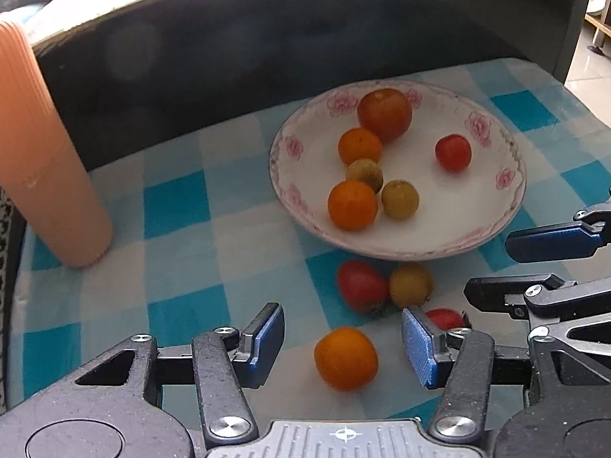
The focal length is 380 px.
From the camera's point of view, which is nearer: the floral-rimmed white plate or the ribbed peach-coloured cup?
The ribbed peach-coloured cup.
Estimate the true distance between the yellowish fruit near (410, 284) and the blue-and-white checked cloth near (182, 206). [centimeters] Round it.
18cm.
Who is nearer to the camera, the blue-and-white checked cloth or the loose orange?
The loose orange.
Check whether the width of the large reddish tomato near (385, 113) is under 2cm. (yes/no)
No.
